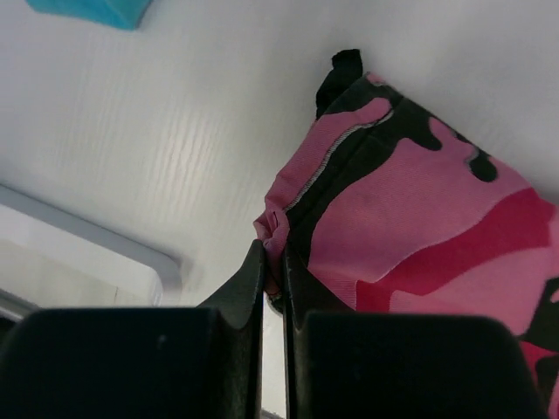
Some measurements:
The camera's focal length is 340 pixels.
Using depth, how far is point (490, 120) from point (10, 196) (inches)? 12.5 in
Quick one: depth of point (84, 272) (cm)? 24.5 cm
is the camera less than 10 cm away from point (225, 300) yes
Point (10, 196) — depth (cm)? 24.3 cm
